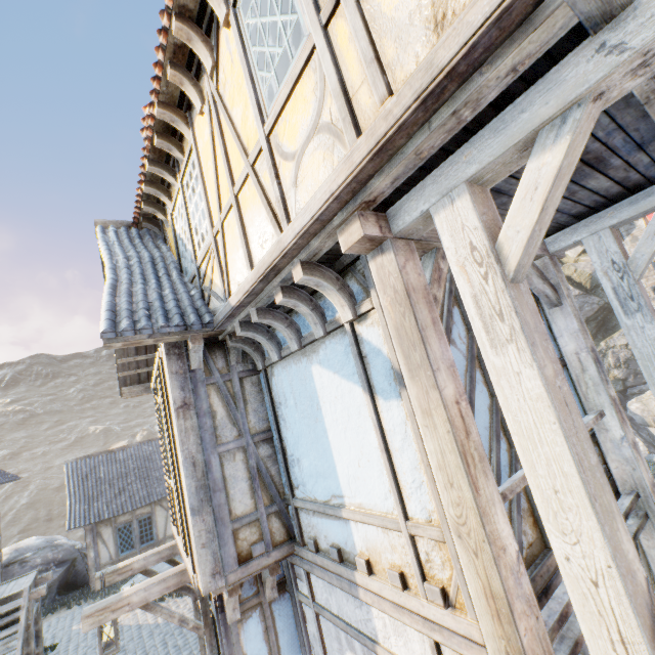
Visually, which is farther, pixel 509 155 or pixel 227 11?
pixel 227 11

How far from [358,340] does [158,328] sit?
8.00 feet

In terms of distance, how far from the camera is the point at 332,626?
12.3 ft

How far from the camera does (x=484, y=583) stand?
1.94m

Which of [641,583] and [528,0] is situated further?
[641,583]

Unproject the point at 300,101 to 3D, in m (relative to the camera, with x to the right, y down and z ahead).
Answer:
(-0.19, -1.61, 2.34)

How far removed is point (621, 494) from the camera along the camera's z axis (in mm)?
3557

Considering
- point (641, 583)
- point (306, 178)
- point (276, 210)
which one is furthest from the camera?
point (276, 210)

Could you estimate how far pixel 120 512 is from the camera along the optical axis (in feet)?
51.6

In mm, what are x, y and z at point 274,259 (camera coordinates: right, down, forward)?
(-441, -569, 2740)

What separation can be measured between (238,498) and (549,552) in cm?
328

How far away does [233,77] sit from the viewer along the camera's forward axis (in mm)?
3189

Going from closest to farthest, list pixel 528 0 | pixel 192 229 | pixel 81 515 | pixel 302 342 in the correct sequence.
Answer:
pixel 528 0 → pixel 302 342 → pixel 192 229 → pixel 81 515

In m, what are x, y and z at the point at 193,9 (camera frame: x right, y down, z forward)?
(-1.38, -3.27, 3.38)

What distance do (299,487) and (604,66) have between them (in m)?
4.36

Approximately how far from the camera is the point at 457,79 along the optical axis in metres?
1.46

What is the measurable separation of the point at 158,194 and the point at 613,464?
23.9ft

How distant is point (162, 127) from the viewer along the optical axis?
4.54m

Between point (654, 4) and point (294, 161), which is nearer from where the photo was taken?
point (654, 4)

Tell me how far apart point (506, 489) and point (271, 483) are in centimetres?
298

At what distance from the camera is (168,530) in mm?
16891

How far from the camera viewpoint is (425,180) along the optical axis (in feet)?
6.72

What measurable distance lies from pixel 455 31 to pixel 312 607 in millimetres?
5366
